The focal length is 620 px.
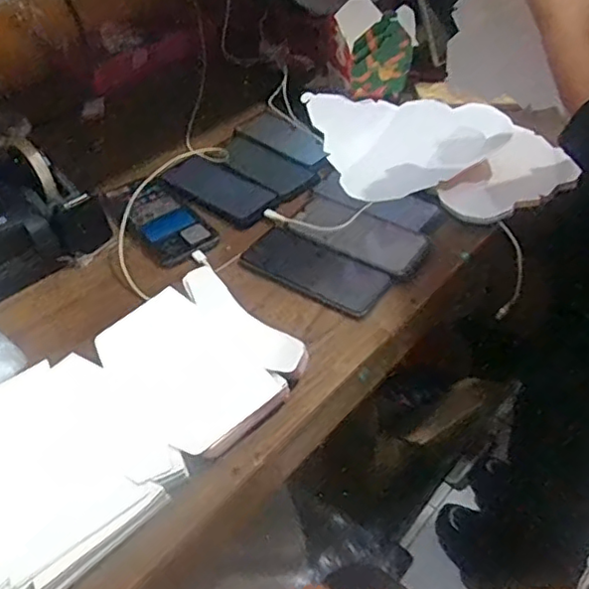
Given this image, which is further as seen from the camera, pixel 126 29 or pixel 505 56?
pixel 126 29

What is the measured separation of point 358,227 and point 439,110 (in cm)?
32.5

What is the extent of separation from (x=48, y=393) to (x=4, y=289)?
14.8 centimetres

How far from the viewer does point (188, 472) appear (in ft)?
1.701

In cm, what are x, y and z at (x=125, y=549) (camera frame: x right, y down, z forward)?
(-12.9, 19.5, 48.6)

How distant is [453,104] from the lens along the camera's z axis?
37.92 inches

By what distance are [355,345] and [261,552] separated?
42.1cm

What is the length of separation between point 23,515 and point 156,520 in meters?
0.100

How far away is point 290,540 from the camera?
910 millimetres

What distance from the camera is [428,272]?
2.290 ft

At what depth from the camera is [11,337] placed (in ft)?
2.067

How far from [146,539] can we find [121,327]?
21.5 centimetres

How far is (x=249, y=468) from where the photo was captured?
540 millimetres

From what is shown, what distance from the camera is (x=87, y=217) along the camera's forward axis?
28.41 inches

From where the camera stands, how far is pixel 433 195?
79.0cm

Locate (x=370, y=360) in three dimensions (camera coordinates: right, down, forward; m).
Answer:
(0.077, 0.065, 0.625)

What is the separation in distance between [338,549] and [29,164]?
2.236 ft

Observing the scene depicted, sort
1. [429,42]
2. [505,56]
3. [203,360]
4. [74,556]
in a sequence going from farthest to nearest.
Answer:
[429,42] → [505,56] → [203,360] → [74,556]

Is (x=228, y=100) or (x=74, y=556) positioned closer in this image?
(x=74, y=556)

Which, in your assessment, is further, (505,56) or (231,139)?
(231,139)

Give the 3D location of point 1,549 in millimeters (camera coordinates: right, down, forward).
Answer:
(-214, 186, 465)

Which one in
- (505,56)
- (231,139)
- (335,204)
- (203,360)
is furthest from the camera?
(231,139)

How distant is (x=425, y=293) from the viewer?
674 mm
